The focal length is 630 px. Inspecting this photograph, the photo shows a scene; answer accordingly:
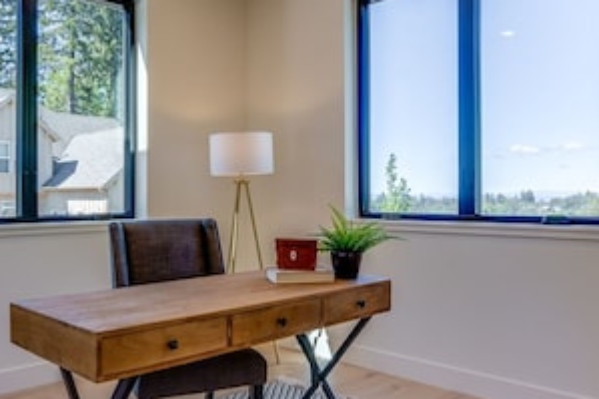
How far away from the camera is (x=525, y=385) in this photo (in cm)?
316

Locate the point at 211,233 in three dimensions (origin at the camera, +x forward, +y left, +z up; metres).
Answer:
(2.78, 0.40, -0.15)

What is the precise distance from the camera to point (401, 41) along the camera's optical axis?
3.73 m

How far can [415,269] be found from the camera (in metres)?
3.55

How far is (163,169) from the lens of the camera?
3841mm

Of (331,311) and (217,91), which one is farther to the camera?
(217,91)

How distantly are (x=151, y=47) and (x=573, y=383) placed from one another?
287cm

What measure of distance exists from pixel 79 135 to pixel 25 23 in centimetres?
67

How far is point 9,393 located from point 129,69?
6.50 feet

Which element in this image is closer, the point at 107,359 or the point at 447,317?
the point at 107,359

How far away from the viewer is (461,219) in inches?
136

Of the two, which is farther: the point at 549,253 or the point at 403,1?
the point at 403,1

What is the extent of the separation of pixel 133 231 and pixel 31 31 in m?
1.46

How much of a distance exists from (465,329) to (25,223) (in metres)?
2.38

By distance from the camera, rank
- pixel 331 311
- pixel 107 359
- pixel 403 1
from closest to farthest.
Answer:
pixel 107 359
pixel 331 311
pixel 403 1

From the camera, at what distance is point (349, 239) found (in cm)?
241

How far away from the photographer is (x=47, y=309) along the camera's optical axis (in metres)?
1.76

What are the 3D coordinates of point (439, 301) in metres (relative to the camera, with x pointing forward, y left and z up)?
(3.48, -0.73, -0.55)

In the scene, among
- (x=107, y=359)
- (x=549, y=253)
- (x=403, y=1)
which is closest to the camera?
(x=107, y=359)

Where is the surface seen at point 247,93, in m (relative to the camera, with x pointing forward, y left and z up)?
(4.39, 0.38, 0.74)

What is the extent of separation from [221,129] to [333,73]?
2.80 ft

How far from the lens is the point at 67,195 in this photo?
11.3ft

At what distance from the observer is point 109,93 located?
3656mm
